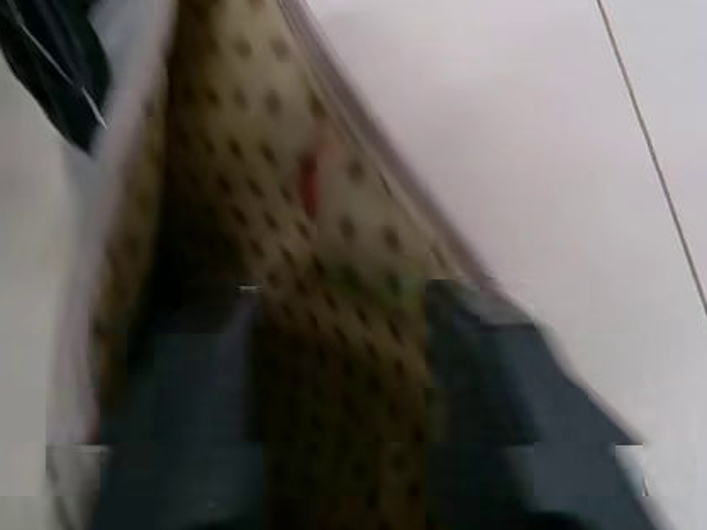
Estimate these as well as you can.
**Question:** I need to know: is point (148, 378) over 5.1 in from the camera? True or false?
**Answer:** False

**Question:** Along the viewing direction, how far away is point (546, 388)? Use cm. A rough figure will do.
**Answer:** Approximately 7 cm

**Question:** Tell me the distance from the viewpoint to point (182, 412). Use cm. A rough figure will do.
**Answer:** Approximately 7 cm

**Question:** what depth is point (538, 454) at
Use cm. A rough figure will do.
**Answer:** Approximately 7 cm

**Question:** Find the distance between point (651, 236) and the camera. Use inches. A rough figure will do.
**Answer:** Approximately 12 in

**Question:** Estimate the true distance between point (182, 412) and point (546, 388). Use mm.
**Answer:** Approximately 38 mm

